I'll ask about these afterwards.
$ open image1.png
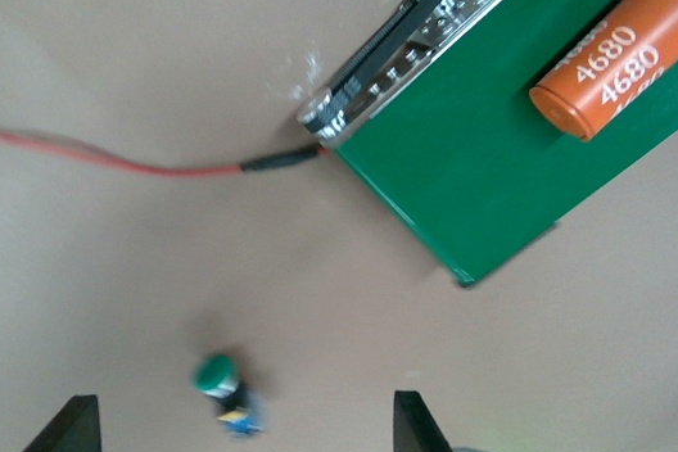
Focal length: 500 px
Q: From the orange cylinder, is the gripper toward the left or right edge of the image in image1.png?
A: left
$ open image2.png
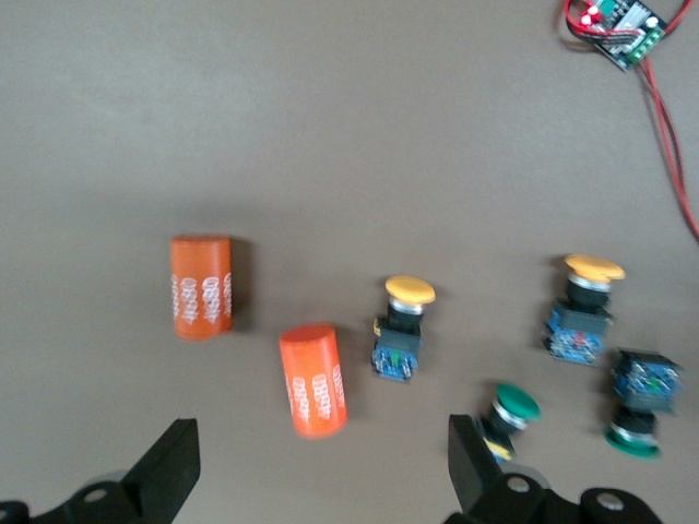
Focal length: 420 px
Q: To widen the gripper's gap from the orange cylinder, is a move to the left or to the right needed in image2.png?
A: right
